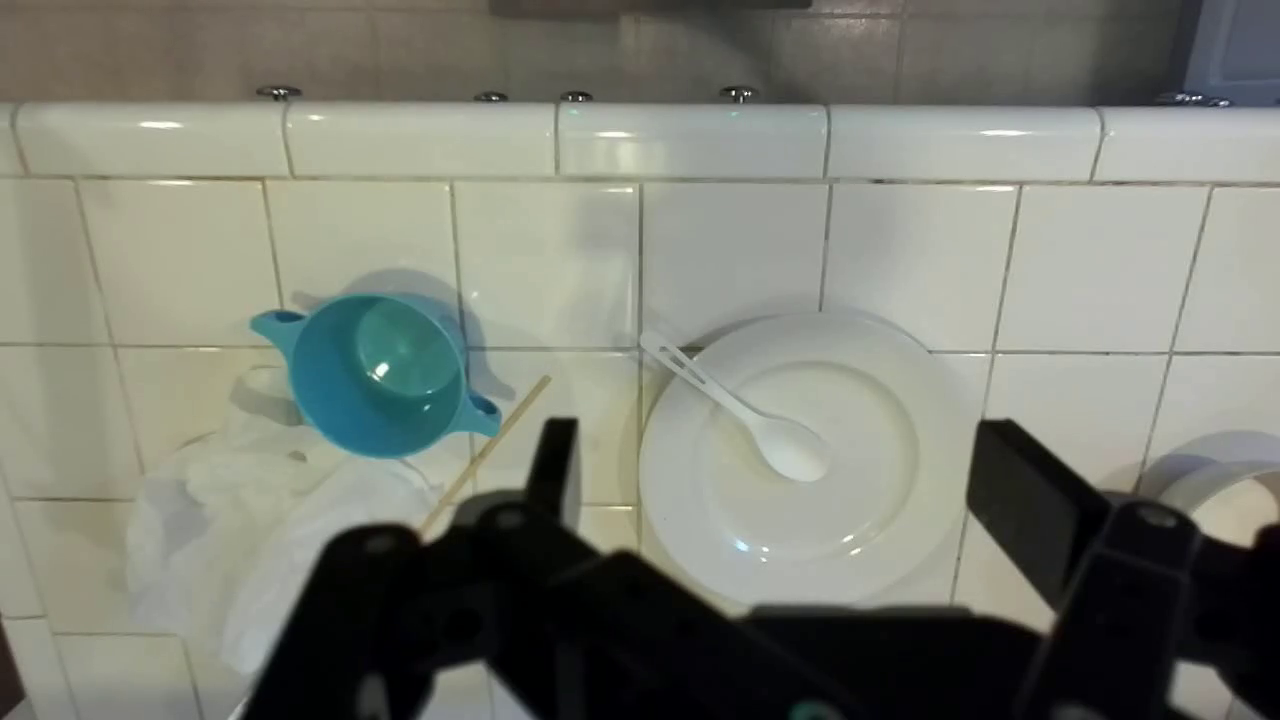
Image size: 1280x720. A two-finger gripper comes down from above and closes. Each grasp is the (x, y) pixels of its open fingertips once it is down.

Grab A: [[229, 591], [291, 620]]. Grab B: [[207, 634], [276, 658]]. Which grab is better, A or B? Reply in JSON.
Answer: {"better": "B", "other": "slips"}

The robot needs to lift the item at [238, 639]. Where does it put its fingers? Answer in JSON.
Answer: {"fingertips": [[212, 617], [282, 642]]}

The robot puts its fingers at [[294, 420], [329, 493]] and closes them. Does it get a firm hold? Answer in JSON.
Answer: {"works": false, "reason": "misses"}

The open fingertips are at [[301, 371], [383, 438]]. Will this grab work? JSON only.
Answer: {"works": false, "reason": "finger_hits_object"}

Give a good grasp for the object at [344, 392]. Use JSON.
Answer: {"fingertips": [[300, 424], [386, 385]]}

